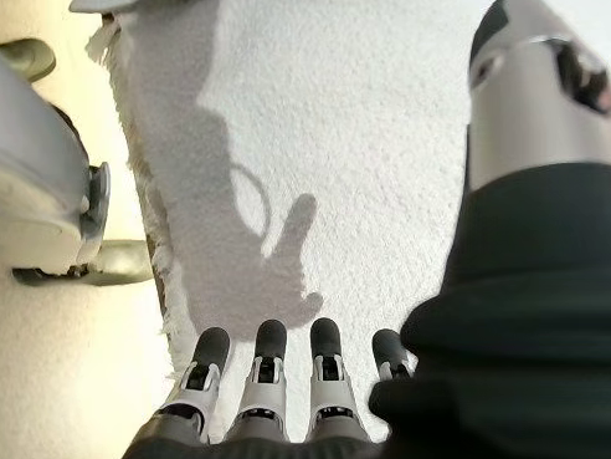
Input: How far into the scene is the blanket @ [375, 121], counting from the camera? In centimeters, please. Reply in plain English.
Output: The range from the camera to the blanket @ [375, 121] is 29.2 cm.
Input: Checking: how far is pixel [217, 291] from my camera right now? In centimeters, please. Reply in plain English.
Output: In this image, the depth of pixel [217, 291] is roughly 31.3 cm.
